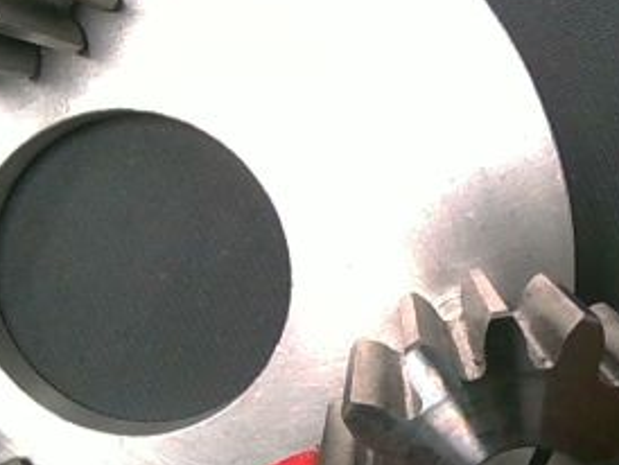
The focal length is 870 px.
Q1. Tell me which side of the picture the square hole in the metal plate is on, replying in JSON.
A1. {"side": "left", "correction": "The hole in the metal plate is round, not square."}

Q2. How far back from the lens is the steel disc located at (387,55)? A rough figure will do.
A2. ~130 millimeters.

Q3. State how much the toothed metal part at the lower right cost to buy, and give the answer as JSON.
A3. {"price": null, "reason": "The cost can't be told from the photo."}

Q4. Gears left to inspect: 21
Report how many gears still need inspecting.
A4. There are 21 gears left to inspect.

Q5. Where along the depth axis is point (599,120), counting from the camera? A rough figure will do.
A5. ~132 millimeters.

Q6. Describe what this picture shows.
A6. A shiny metal plate with a large round hole lies on a dark surface, with toothed metal gears at the lower right and upper left and a bit of red at the bottom edge.

